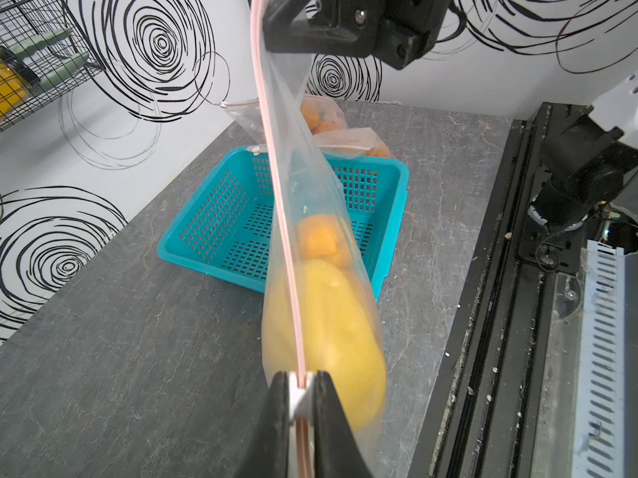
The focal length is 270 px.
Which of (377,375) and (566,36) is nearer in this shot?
(377,375)

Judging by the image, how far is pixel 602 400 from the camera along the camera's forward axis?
0.314 metres

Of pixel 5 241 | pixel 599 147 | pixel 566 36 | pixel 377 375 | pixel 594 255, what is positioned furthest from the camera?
pixel 566 36

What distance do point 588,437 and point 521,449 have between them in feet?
0.218

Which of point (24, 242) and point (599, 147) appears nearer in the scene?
point (599, 147)

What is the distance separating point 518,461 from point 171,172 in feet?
2.676

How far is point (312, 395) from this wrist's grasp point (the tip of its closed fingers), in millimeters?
10

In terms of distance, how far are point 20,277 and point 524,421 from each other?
0.837 meters

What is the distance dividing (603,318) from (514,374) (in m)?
0.134

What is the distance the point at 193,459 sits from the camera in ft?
1.081

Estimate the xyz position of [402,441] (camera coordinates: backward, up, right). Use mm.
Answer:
(-317, -221, 97)

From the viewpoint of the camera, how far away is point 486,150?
1.847 feet

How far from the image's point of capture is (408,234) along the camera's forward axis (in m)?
0.477

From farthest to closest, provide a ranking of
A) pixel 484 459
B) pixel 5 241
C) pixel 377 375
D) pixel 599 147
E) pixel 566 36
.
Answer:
pixel 566 36, pixel 5 241, pixel 599 147, pixel 484 459, pixel 377 375

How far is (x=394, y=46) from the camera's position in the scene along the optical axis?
0.173 m

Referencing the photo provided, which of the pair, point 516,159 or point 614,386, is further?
point 516,159

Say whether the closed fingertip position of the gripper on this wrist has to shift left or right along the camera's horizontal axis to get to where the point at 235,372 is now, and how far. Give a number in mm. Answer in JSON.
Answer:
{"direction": "left", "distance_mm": 118}

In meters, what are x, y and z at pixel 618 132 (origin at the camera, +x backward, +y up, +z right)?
(-0.314, 0.108, 0.323)

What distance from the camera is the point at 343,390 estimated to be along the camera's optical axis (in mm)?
127

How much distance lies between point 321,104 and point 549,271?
18.34 inches

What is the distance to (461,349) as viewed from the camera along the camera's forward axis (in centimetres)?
36.9

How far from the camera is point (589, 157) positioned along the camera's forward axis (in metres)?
0.334

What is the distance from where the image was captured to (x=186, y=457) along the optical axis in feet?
1.089

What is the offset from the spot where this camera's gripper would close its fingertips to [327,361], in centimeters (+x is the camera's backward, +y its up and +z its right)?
(-3.2, -0.3, 1.0)

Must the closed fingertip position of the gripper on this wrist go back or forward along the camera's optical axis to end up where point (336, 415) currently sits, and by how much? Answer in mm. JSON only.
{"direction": "back", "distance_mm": 22}

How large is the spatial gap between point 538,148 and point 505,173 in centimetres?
8.8

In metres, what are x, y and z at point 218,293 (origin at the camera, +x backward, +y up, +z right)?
(-0.466, -0.092, -0.181)
